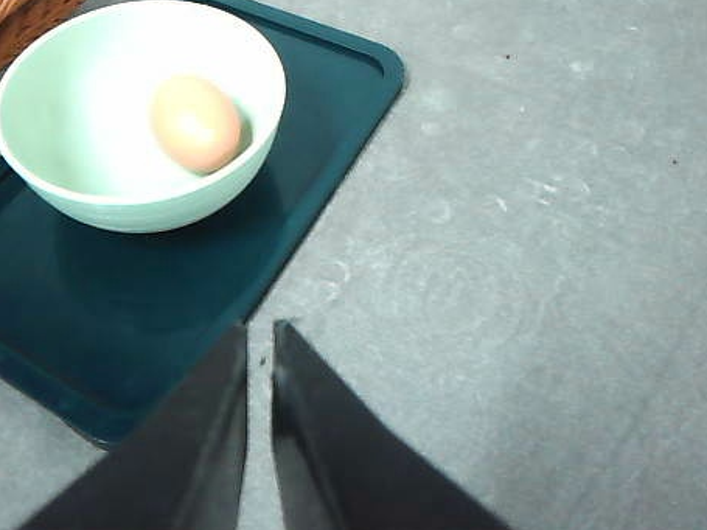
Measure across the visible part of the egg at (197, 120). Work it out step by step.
Physical size ≈ 4.2 cm
Opposite edges: (165, 153), (224, 93)
Size in pixels = √((224 − 165)² + (153 − 93)²) = 84 px
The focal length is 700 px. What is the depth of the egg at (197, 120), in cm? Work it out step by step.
Depth = focal length × physical size ÷ size in pixels = 700 × 4.2 ÷ 84 = 35.0 cm
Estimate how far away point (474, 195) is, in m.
0.357
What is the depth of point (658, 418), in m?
0.284
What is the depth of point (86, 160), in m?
0.355
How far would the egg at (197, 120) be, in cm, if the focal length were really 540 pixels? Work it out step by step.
Depth = focal length × physical size ÷ size in pixels = 540 × 4.2 ÷ 84 = 27.0 cm
